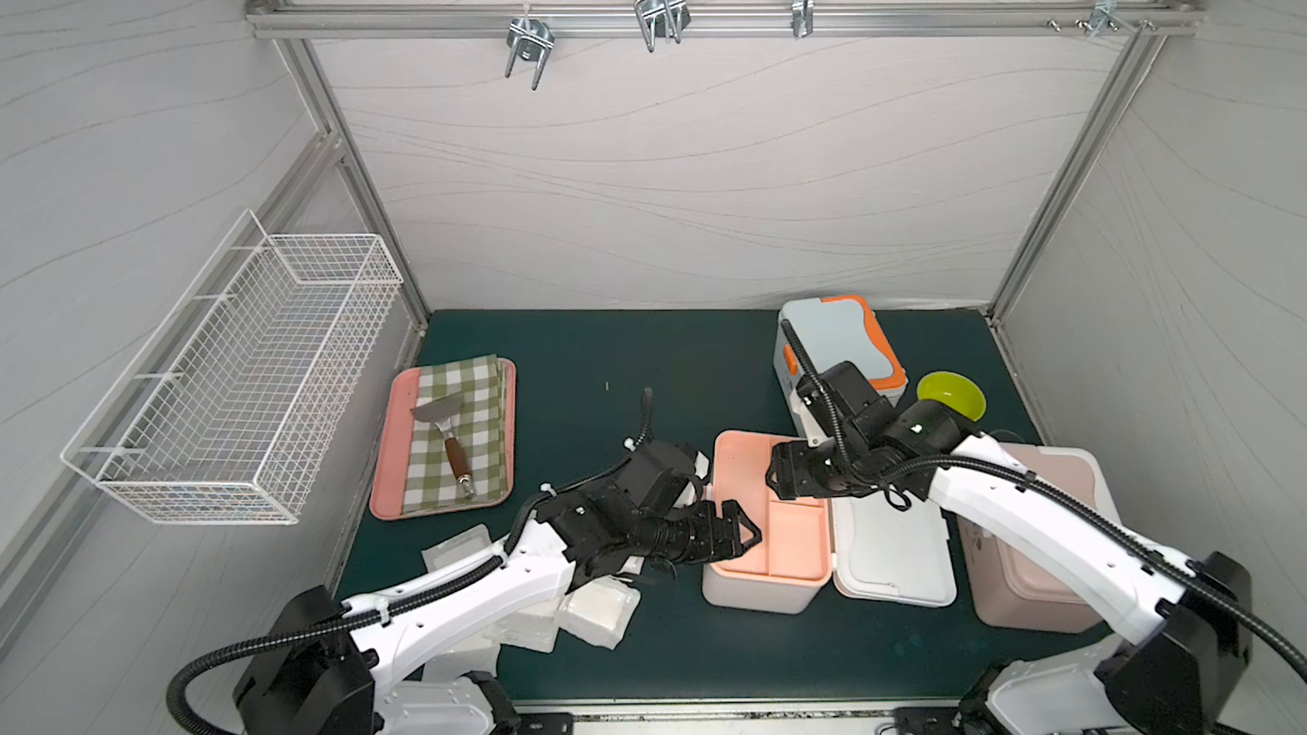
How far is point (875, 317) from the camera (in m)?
1.047
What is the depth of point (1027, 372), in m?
1.200
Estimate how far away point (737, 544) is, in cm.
68.3
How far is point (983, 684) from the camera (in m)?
0.672
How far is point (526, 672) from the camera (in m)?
0.813
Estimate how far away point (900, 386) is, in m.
0.936
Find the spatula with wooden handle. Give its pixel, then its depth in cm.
(449, 406), 108.2 cm
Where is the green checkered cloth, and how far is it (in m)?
(480, 426), 1.050 m
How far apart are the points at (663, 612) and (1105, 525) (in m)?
0.573
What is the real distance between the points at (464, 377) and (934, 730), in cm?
91.3
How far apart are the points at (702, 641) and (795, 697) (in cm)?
13.8
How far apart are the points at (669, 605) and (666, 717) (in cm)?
13.7
